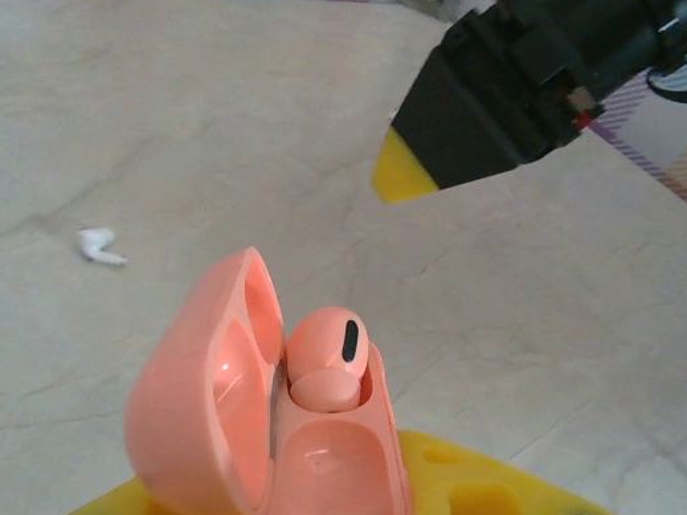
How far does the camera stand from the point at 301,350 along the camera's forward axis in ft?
0.29

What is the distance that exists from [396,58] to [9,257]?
53.6 cm

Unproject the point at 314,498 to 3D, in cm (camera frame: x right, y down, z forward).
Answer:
(-0.4, 3.3, 7.1)

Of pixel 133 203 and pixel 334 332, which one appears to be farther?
pixel 133 203

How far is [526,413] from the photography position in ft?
1.12

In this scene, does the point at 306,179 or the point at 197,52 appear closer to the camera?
the point at 306,179

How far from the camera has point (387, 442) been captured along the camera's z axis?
0.253 ft

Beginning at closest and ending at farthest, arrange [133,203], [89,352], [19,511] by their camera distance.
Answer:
[19,511] < [89,352] < [133,203]

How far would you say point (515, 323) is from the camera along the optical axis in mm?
400

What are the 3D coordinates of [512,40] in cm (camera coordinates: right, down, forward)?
(6.9, -8.8, 21.4)

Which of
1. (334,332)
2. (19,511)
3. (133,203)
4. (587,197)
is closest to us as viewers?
(334,332)

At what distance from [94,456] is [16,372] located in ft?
0.20

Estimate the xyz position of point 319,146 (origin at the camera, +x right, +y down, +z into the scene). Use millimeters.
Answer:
(-22, -103, 484)

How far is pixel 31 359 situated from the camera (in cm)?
26.1

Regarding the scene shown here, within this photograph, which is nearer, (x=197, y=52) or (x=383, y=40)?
(x=197, y=52)

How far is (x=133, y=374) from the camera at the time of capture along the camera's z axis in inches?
10.78

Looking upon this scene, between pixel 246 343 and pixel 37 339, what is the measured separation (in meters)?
0.24

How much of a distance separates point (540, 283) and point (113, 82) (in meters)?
0.41

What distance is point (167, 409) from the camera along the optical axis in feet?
0.17

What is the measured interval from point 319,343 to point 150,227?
0.29 m

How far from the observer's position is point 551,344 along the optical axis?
1.298 feet

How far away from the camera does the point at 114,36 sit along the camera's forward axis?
504 millimetres

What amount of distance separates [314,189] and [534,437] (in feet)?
0.81
